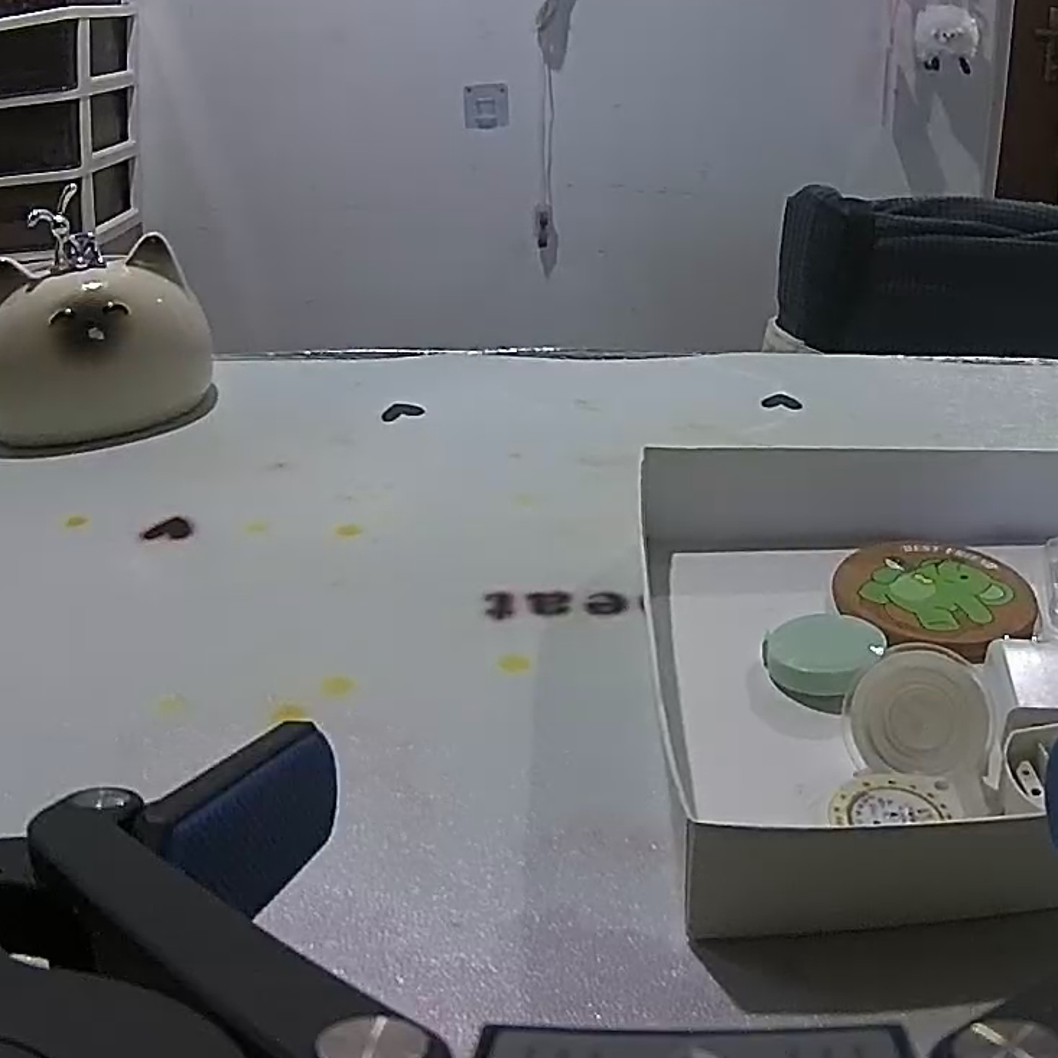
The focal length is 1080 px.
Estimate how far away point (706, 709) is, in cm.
42.1
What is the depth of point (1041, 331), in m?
1.00
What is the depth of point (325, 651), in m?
0.44
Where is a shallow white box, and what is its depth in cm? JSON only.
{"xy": [745, 533], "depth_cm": 54.8}
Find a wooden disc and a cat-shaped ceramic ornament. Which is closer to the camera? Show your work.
Wooden disc: pixel (946, 598), depth ≈ 49.1 cm
Cat-shaped ceramic ornament: pixel (95, 350), depth ≈ 59.9 cm
Comparison: 49.1 < 59.9
Answer: wooden disc
